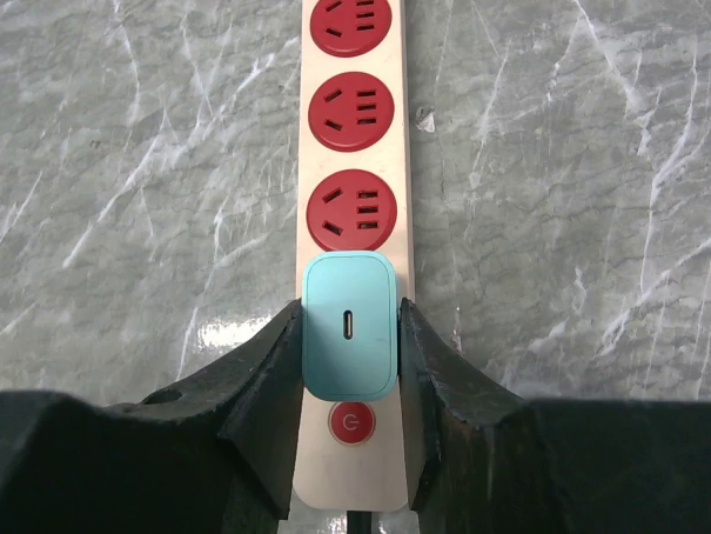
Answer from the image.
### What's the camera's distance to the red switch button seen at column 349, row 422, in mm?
168 millimeters.

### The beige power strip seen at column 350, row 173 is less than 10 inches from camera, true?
Yes.

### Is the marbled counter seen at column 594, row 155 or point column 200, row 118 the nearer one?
The marbled counter seen at column 594, row 155.

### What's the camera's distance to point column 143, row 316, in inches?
8.7 inches.

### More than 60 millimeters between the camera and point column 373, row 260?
Yes.

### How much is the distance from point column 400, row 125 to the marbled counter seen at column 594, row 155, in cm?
8.9 centimeters.

